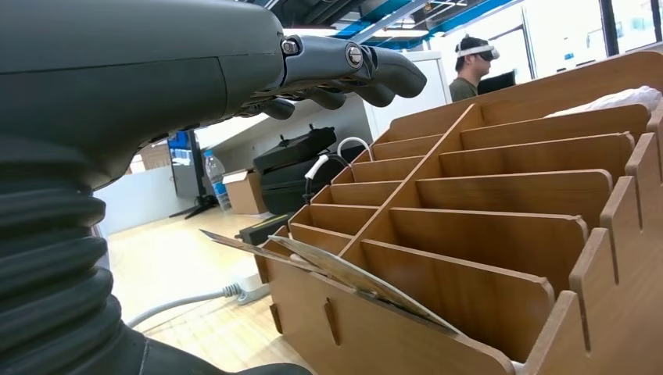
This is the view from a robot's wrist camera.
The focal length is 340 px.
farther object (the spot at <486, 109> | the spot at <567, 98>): the spot at <486, 109>
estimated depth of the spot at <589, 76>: 18.3 centimeters
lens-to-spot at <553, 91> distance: 19.9 centimeters
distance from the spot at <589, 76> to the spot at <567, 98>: 1.5 centimeters
